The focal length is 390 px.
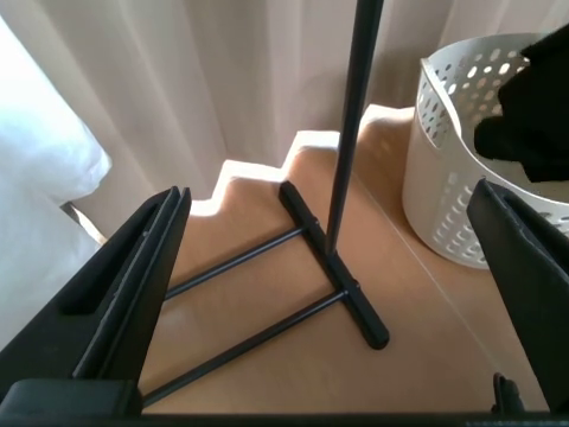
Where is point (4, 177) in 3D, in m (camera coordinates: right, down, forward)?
(-0.245, -0.032, 0.348)

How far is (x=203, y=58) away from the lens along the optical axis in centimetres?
64.7

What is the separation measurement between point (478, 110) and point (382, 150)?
246 mm

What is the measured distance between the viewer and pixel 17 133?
420 mm

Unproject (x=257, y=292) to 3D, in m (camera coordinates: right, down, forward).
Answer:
(-0.054, 0.163, 0.809)

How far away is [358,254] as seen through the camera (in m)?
0.84

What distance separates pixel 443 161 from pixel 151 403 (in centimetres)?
65.7

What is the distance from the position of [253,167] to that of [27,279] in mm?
605

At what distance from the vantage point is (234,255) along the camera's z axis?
0.86m

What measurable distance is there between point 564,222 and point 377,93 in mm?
570

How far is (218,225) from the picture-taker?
0.90 meters

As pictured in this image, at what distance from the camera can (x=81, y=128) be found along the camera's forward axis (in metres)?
0.49

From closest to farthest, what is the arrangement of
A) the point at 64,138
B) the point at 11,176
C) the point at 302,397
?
1. the point at 11,176
2. the point at 64,138
3. the point at 302,397

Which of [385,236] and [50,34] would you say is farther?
[385,236]

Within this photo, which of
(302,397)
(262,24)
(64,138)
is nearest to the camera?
(64,138)

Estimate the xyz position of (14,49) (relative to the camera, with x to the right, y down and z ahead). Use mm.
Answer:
(-259, -158, 382)

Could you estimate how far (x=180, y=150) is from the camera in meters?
0.72

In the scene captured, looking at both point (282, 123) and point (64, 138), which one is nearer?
point (64, 138)

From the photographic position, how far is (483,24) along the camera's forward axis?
2.976ft

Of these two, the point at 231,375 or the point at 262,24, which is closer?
the point at 262,24

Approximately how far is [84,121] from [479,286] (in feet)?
2.60

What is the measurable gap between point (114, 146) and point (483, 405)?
79.6 centimetres

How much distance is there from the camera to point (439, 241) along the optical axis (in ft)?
2.54
